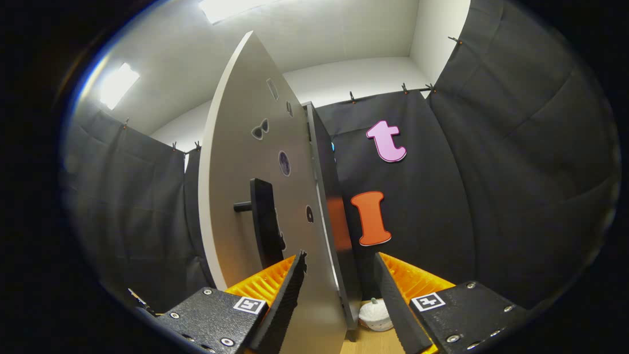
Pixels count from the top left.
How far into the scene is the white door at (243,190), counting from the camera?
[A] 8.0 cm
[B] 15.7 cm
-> [B]
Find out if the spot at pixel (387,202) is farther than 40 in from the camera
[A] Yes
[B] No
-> [B]
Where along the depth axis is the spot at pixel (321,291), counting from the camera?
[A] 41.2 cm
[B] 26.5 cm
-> [B]
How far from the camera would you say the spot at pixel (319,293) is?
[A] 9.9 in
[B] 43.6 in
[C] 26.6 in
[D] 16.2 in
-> [A]
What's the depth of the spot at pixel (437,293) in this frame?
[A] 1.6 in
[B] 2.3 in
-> [B]
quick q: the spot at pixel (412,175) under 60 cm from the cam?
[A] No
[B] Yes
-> [A]
